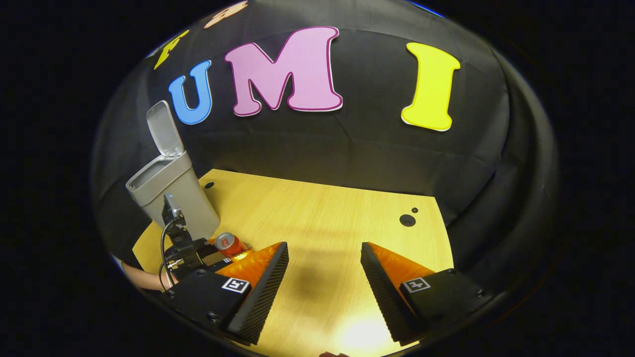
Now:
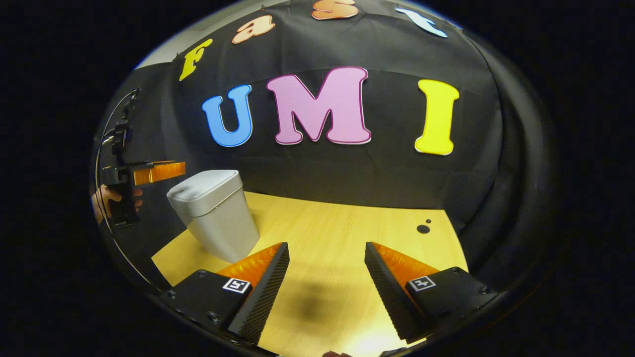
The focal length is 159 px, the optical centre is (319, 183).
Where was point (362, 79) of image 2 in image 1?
[332, 38]
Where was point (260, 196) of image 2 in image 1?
[228, 174]
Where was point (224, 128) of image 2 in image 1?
[187, 106]
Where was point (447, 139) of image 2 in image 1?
[444, 113]
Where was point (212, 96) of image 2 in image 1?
[177, 77]
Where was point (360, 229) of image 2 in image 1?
[332, 213]
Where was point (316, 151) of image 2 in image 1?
[278, 122]
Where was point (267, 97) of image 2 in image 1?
[225, 69]
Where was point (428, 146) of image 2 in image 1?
[419, 118]
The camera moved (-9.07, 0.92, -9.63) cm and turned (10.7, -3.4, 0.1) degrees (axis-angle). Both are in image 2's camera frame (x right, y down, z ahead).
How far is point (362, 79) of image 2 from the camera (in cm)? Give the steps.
In image 1: (332, 38)
Lens distortion: too large to triangulate
Estimated depth ≈ 39.2 cm
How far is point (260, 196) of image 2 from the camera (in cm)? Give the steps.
In image 1: (228, 174)
Lens distortion: too large to triangulate
Estimated depth ≈ 82.7 cm
